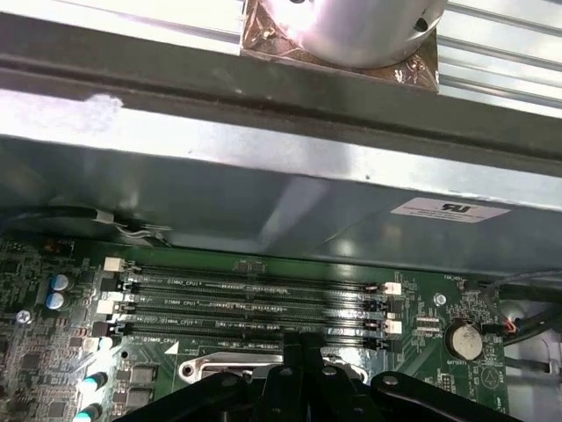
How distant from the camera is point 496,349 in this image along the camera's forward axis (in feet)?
0.701

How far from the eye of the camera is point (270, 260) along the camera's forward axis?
7.84 inches

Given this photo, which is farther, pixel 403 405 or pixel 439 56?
pixel 439 56

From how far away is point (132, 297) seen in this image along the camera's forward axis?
0.178 m

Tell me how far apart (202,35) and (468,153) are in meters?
0.251

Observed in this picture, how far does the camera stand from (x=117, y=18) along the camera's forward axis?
0.817 feet

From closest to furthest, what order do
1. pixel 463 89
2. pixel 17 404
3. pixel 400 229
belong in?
pixel 400 229 < pixel 17 404 < pixel 463 89

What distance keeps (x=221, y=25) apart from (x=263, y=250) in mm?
183

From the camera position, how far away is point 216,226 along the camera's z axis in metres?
0.150

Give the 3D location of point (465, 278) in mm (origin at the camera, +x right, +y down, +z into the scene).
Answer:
(119, 40, 220)

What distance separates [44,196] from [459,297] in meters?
0.227

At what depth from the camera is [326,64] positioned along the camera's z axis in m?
0.262

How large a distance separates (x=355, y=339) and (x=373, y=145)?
0.164m

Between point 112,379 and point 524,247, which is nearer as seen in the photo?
point 524,247

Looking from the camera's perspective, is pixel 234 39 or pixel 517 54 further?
pixel 517 54

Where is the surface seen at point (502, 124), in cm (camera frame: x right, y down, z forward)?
(4.0, -1.6, 6.2)

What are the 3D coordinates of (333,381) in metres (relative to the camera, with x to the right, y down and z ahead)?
(0.016, 0.050, 0.105)

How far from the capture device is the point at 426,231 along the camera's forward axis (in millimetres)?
128

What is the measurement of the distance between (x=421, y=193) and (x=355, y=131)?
0.053 ft

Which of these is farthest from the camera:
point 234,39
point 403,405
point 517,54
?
point 517,54

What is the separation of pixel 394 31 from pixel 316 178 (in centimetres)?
22.6

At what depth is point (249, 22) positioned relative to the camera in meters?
0.256

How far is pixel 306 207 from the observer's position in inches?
4.40
